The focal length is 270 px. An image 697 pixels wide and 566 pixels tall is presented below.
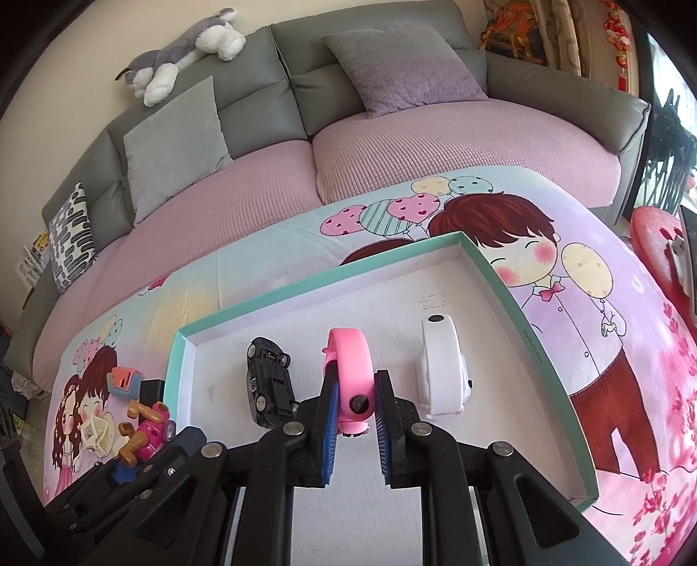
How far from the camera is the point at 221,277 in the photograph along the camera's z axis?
1.025ft

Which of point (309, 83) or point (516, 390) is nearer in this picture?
point (516, 390)

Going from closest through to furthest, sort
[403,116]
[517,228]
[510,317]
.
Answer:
[510,317] → [517,228] → [403,116]

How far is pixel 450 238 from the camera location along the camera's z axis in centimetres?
21.4

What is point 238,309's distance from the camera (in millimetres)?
232

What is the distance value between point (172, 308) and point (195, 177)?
0.556 m

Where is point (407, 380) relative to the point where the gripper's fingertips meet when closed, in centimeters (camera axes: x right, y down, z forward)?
(3.7, 1.5, 5.2)

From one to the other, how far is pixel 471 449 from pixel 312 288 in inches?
7.34

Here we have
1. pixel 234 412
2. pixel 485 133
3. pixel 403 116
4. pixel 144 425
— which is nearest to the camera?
pixel 144 425

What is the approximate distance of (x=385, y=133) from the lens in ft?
1.570

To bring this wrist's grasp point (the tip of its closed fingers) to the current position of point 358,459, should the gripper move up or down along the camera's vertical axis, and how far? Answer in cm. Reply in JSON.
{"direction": "down", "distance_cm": 6.4}

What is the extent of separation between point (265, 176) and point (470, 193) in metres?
0.440

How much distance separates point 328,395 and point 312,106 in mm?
919

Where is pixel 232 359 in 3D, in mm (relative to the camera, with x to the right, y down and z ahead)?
(-113, 49, 229)

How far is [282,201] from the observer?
0.431 m

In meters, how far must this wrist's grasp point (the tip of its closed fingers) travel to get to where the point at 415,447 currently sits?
0.060

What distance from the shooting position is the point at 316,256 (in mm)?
285

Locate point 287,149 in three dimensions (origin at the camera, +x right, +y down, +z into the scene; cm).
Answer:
(-19.0, -45.7, 66.0)

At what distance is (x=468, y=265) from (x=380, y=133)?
0.442m

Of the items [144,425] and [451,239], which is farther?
[451,239]

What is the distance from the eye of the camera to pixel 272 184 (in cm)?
47.9

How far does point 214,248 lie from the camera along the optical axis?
397mm

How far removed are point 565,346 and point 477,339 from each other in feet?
0.241

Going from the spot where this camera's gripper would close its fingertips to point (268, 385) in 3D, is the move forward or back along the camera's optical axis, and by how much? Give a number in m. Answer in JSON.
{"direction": "forward", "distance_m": 0.044}

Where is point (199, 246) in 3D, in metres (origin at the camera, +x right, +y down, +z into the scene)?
(-0.272, -0.109, 0.410)

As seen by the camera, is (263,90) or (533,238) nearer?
(533,238)

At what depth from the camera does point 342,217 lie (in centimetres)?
31.9
